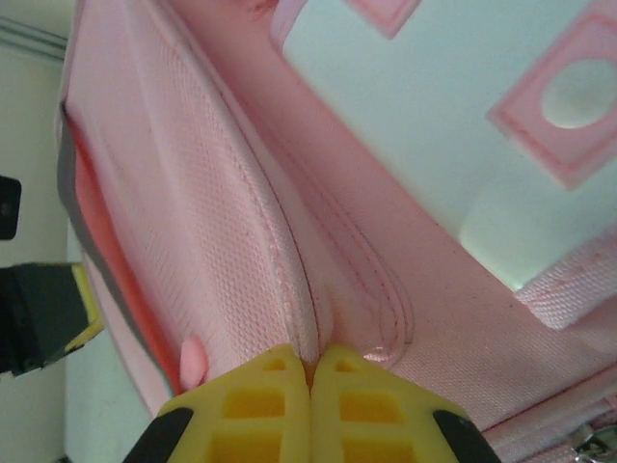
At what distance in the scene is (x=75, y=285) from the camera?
0.717 feet

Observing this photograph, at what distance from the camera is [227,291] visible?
0.11 metres

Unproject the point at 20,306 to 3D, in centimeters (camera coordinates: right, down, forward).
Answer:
(-16.4, 4.3, 21.5)

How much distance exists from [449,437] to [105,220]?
0.17 m

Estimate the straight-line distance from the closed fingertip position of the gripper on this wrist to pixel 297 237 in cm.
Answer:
3.2

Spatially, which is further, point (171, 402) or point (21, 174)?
point (21, 174)

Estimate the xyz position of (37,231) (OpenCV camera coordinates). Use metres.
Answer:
(-0.463, 0.001, 0.645)

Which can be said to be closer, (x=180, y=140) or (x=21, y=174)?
(x=180, y=140)

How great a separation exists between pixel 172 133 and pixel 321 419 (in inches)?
3.98

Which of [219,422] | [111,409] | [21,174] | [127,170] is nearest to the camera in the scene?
[219,422]

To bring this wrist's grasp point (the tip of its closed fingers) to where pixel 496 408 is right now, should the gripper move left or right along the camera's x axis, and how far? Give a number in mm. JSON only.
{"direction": "right", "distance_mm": 57}

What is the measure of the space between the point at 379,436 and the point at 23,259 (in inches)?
29.67

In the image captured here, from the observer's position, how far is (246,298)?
10.1 centimetres

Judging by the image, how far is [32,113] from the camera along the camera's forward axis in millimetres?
641

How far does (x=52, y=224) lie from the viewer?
66.1cm

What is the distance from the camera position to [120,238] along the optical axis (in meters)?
0.17

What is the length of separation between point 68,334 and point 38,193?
556 mm

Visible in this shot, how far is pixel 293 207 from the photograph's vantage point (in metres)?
0.10

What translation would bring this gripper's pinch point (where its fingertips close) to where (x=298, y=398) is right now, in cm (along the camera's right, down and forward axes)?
(-0.3, -0.4, -2.7)

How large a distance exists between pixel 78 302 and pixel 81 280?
1.3 cm

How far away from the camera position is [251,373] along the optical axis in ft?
0.25

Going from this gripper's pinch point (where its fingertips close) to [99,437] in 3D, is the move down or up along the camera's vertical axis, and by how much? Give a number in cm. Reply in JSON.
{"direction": "down", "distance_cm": 25.3}

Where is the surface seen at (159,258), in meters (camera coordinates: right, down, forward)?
(-0.056, 0.010, 0.144)

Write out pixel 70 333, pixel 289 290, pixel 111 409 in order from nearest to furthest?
pixel 289 290 → pixel 70 333 → pixel 111 409

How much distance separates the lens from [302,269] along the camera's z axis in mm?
93

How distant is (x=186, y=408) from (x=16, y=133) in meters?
0.75

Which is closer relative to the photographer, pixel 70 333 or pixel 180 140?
pixel 180 140
